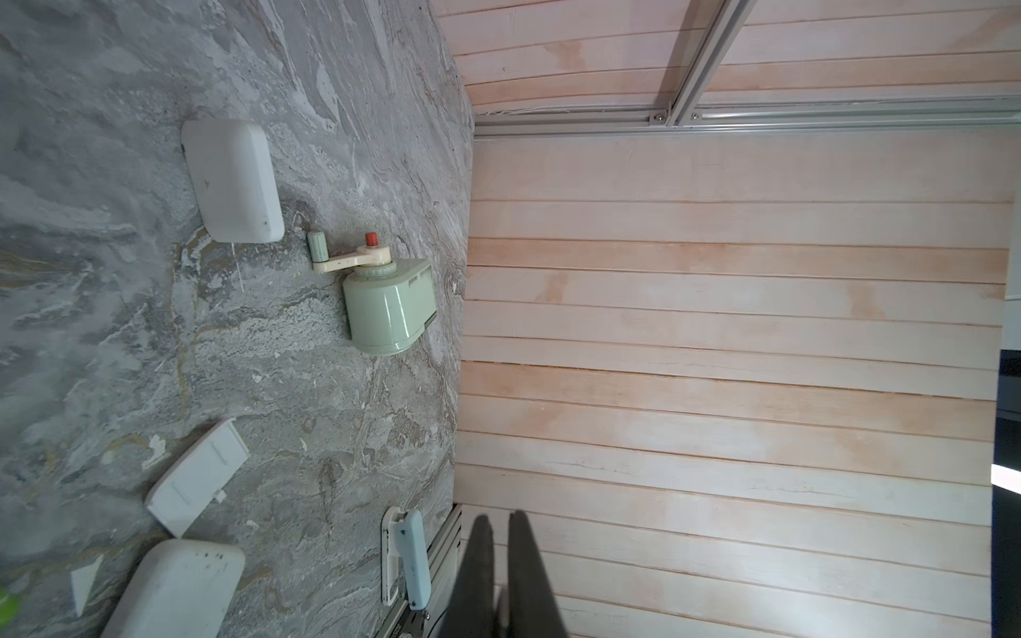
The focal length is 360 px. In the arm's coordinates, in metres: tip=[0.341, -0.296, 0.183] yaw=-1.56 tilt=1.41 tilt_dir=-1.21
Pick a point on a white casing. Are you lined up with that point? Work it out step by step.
White casing: at (228, 160)
Where the gripper would land if lowered straight down: (7, 479)
Gap right in the image ≈ 0.067 m
Gap up in the image ≈ 0.116 m
Image right, in the arm's axes = (cos(yaw), sin(yaw)) = (cos(-1.56), sin(-1.56)) = (0.011, -1.000)
Image up, in the arm's axes = (-sin(yaw), cos(yaw)) = (1.000, 0.011)
Move = gap right × image right + gap up × image up = 0.067 × (0.011, -1.000) + 0.116 × (1.000, 0.011) = (0.117, -0.066) m
New position = tip + move = (0.341, -0.296) + (0.117, -0.066) = (0.458, -0.362) m
Distance to move = √(0.117² + (-0.066)²) = 0.134 m
Lined up (within 0.02 m)? 0.134 ≥ 0.02, so no
